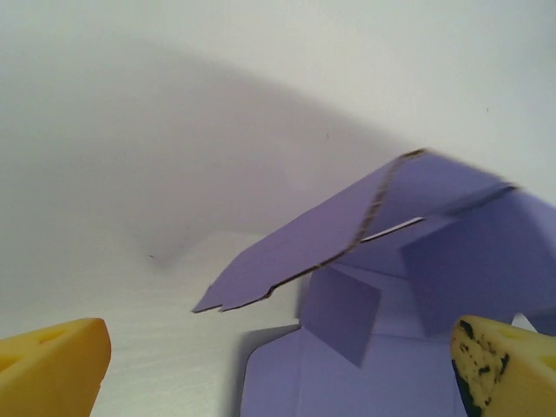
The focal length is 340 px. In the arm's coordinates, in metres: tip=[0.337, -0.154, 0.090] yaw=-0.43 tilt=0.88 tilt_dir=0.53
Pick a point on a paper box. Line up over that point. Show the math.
Paper box: at (381, 348)
Where the gripper would land: (184, 314)
Offset right in the image ≈ 0.129 m
Offset up in the image ≈ -0.025 m
Image right, in the arm's axes = (cos(yaw), sin(yaw)) = (cos(-0.43), sin(-0.43)) = (0.909, -0.417)
Image up, in the arm's axes = (-sin(yaw), cos(yaw)) = (0.417, 0.909)
Move = offset right · image right + offset up · image up = 0.129 · (0.909, -0.417) + (-0.025) · (0.417, 0.909) = (0.107, -0.077) m
Goal = tip + move = (0.337, -0.154) + (0.107, -0.077) = (0.444, -0.231) m
Distance to move = √(0.107² + (-0.077)²) = 0.132 m
Lined up before moving (within 0.02 m)? 0.132 ≥ 0.02, so no
